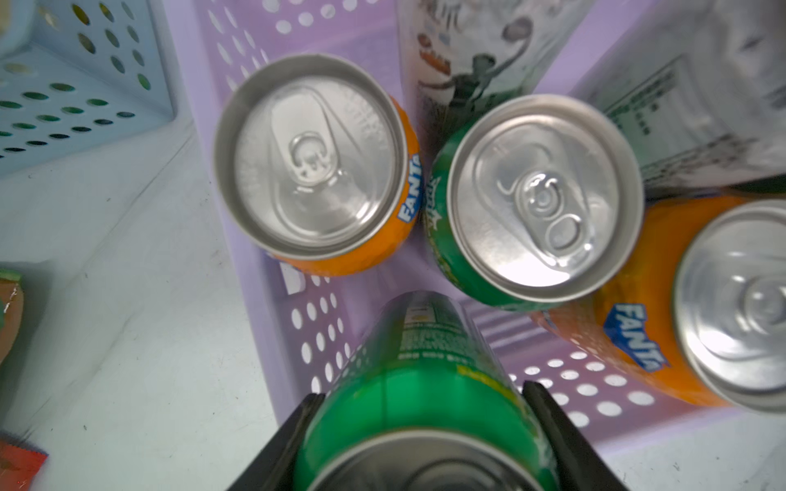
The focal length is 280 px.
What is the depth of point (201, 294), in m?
0.187
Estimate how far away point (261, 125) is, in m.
0.074
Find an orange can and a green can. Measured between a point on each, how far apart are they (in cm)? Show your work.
Orange can: pixel (317, 167), depth ≈ 7.3 cm
Green can: pixel (536, 191), depth ≈ 7.2 cm
Gap in the image plane ≈ 5.7 cm
Depth gap = 7.3 − 7.2 = 0.1 cm
Total distance = √(gap in the image plane² + depth gap²) = √(5.7² + 0.1²) = 5.7 cm
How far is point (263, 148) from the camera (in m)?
0.074
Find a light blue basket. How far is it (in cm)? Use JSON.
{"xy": [83, 84], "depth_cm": 13.9}
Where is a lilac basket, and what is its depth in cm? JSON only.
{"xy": [309, 314], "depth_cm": 12.8}
